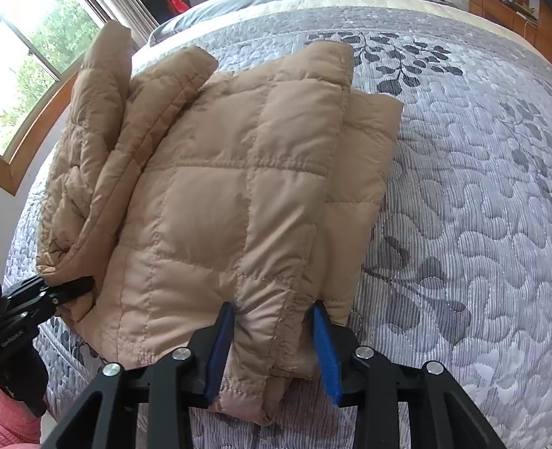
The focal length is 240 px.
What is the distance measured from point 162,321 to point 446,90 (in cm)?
30.2

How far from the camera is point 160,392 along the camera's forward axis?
51mm

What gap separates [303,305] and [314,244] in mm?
29

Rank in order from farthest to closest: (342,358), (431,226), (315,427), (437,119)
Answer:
(437,119), (431,226), (315,427), (342,358)

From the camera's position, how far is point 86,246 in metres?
0.126

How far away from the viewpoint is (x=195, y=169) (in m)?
0.131

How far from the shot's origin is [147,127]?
146 mm

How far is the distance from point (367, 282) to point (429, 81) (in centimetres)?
21.4

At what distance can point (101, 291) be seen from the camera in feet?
0.456

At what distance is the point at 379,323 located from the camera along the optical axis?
0.117 metres

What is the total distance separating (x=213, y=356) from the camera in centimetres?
7.3

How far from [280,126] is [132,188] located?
0.107 metres

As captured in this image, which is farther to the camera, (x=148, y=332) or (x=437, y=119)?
(x=437, y=119)

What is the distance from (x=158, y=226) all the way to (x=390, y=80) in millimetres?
240

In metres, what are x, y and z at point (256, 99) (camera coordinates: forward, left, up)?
(0.136, 0.012, 0.078)

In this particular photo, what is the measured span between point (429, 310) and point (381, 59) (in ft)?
0.851

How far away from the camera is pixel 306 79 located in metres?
0.127

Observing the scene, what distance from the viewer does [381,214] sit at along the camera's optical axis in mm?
141

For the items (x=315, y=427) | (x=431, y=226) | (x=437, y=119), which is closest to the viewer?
(x=315, y=427)

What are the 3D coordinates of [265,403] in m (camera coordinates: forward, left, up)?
(0.098, 0.005, -0.089)

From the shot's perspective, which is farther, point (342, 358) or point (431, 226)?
point (431, 226)

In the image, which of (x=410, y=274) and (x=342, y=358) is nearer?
(x=342, y=358)

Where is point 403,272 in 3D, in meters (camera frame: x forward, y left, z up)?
(0.123, -0.074, -0.026)
